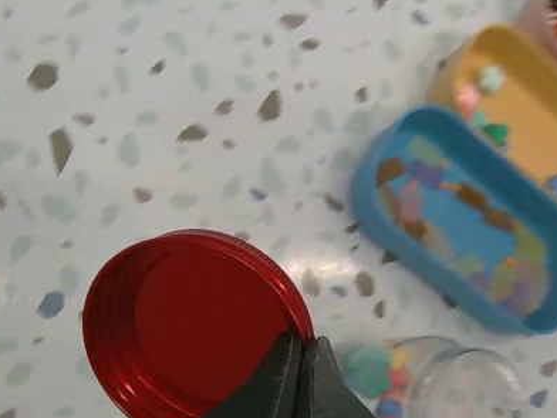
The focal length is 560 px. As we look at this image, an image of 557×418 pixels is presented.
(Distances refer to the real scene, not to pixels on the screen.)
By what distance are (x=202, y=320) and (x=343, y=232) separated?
0.243 metres

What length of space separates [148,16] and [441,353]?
28.0 centimetres

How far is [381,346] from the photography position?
0.346 metres

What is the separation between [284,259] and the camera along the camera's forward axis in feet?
1.211

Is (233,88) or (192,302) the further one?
(233,88)

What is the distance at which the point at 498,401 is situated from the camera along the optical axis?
0.253 meters

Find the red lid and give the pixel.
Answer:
(186, 329)

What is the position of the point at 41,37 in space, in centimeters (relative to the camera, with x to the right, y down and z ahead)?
(-14.0, -10.2, 35.4)

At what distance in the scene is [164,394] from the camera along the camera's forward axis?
0.163m

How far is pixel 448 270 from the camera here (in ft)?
1.174

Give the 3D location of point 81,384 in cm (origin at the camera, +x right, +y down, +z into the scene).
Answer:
(-11.0, 9.9, 31.5)

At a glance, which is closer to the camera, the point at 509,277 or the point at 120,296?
the point at 120,296

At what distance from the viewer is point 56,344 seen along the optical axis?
316 mm

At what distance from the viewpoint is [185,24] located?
0.385 m

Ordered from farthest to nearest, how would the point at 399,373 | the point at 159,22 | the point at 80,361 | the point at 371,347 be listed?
the point at 159,22 → the point at 371,347 → the point at 80,361 → the point at 399,373

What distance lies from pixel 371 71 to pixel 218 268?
31.5cm

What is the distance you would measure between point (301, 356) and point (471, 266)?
1.031ft

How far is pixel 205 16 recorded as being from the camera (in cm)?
39.1
